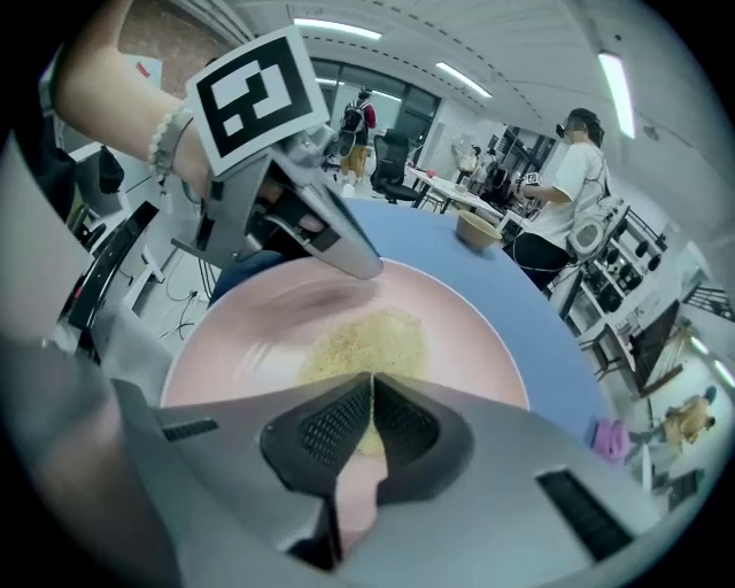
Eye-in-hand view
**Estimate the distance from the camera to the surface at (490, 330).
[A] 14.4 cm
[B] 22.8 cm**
A

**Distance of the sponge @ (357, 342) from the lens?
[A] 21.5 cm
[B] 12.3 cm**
B

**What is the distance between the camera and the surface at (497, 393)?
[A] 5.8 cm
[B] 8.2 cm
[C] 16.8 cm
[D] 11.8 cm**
D

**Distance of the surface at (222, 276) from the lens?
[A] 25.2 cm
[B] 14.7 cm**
B

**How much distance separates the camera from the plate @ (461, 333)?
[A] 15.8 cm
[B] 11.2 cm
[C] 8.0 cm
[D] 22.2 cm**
A

